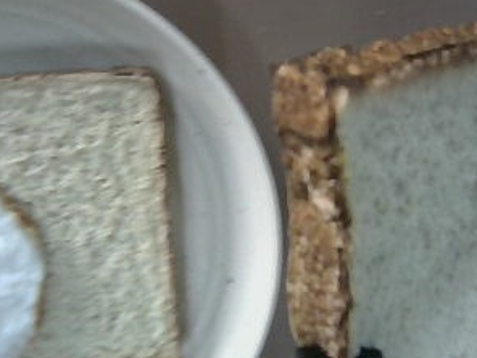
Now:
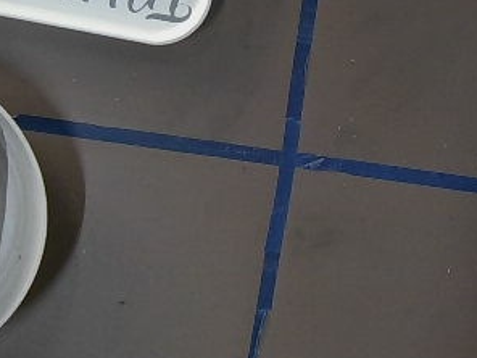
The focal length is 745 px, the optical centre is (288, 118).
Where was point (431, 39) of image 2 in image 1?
out of view
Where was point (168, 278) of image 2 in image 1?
hidden
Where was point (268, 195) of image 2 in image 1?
out of view
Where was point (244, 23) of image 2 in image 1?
out of view
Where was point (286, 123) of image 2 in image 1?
out of view
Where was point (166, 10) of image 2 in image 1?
out of view
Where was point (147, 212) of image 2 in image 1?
hidden
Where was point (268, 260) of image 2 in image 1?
out of view
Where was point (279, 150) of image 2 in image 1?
out of view
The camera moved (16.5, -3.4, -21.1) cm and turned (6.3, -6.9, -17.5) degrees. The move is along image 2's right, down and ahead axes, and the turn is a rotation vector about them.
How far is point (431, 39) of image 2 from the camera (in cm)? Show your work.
Same point in image 1: out of view, so can't triangulate
Estimated depth ≈ 48.4 cm
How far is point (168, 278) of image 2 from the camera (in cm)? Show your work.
Same point in image 1: hidden, so can't triangulate
Estimated depth ≈ 49.0 cm
